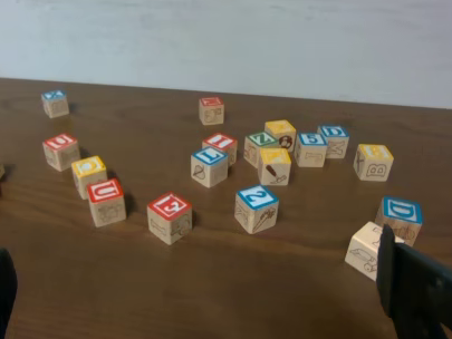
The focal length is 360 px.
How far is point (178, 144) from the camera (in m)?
0.476
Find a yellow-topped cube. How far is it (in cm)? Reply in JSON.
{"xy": [373, 156], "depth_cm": 39.8}
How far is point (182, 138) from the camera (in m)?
0.488
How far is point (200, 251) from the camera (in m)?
0.320
